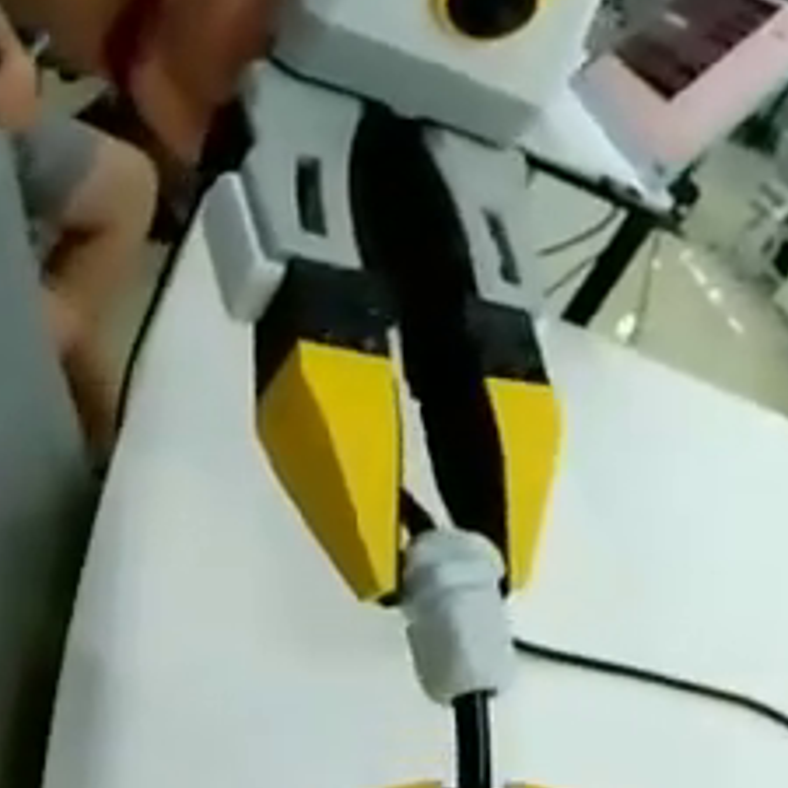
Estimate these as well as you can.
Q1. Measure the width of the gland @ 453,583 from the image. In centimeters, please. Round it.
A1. 2 centimeters.

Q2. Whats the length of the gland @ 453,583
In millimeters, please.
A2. 32 millimeters.

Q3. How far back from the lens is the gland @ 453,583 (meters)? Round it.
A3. 0.13 meters.

